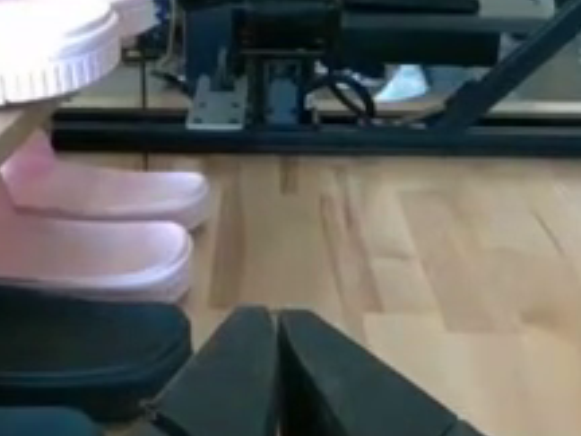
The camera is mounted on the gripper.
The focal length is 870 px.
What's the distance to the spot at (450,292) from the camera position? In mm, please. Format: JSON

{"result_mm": 545}

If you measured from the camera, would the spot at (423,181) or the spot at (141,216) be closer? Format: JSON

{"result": "spot at (141,216)"}

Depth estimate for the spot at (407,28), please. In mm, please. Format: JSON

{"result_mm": 941}

